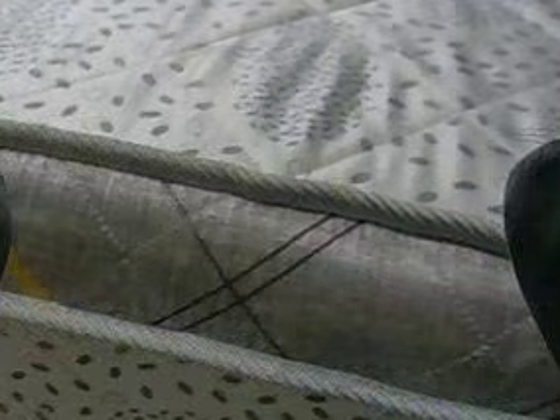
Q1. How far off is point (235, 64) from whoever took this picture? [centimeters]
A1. 37.6

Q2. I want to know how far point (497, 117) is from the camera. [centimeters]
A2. 36.7

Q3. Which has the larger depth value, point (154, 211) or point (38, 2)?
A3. point (38, 2)

